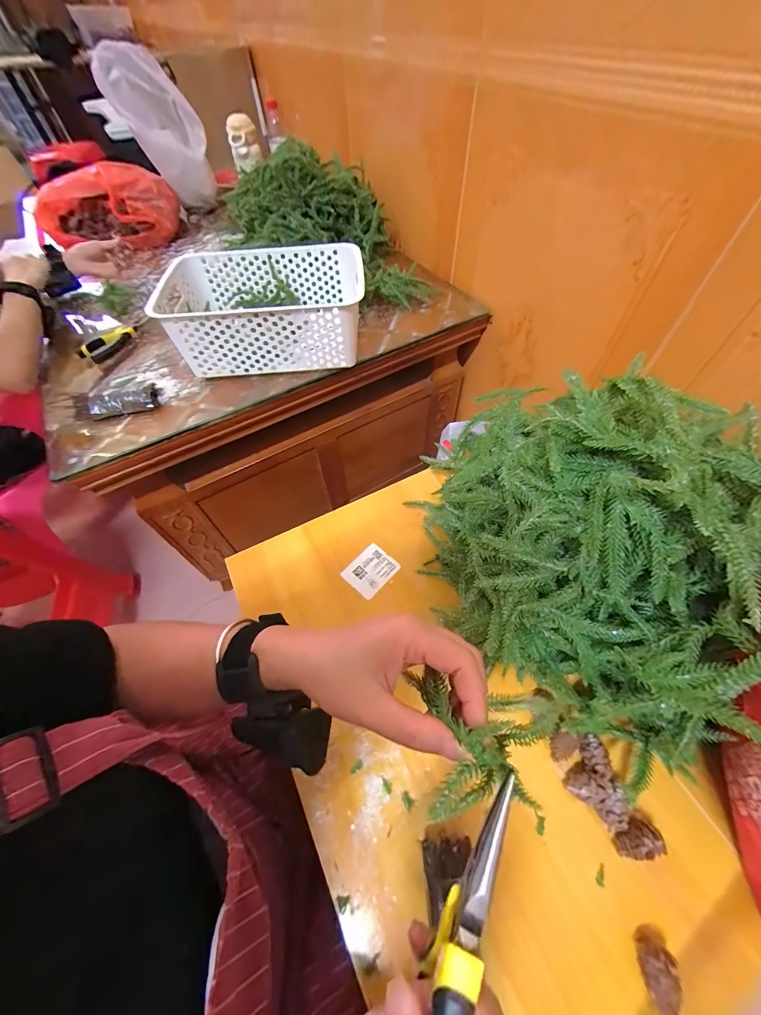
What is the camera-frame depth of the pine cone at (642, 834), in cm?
28.2
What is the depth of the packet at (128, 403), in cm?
54.2
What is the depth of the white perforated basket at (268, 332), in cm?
58.8
